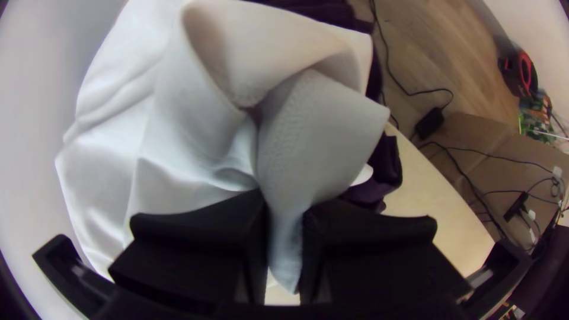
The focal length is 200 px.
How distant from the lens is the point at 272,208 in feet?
0.27

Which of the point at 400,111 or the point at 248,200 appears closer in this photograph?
the point at 248,200

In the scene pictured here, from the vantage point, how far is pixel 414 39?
818 millimetres

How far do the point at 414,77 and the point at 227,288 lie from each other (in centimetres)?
112.1

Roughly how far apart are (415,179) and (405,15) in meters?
1.07

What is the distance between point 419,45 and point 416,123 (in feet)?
1.38

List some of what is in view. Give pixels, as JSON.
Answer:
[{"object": "white shirt", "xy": [320, 137]}]

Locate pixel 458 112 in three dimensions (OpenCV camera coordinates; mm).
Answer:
(1017, -139, 863)

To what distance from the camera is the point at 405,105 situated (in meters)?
0.90

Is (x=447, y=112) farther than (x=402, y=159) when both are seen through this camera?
Yes

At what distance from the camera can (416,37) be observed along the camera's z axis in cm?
81.4

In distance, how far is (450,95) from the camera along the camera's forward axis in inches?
33.51

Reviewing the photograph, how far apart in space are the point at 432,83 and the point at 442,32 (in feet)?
1.08

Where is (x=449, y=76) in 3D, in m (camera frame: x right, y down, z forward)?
(0.926, -0.337, 0.828)

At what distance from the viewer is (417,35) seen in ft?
2.66

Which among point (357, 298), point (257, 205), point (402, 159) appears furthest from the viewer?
point (402, 159)

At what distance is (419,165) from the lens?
14.8 cm

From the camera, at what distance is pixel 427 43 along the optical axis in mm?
809
